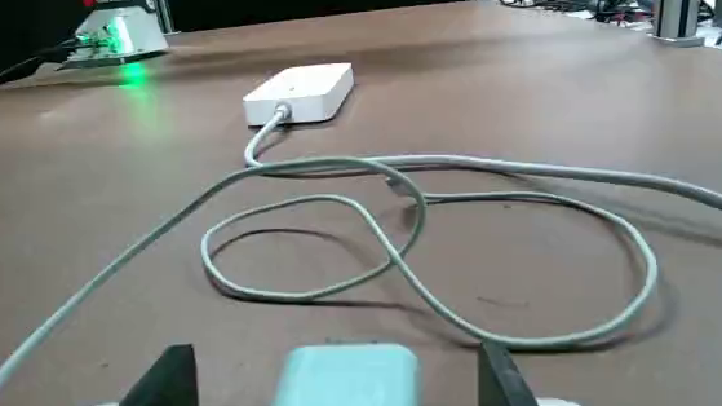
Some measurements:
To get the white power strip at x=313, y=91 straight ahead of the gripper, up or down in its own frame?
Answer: up
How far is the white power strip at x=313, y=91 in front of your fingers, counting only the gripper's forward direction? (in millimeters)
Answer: 341 millimeters
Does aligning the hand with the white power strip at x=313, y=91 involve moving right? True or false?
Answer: false
